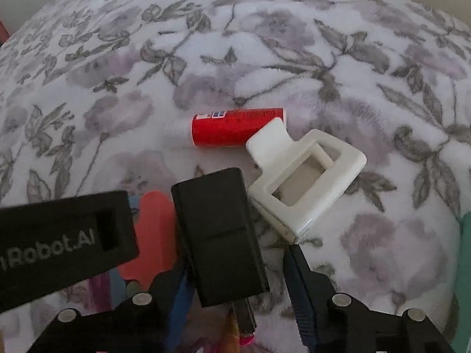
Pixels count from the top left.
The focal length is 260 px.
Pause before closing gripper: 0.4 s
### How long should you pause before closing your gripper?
0.4 s

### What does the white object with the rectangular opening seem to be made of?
Plastic

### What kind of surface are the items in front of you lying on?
Floral-patterned fabric

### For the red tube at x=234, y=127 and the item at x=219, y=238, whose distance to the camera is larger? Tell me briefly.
I'd go with the red tube.

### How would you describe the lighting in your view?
Dim and soft

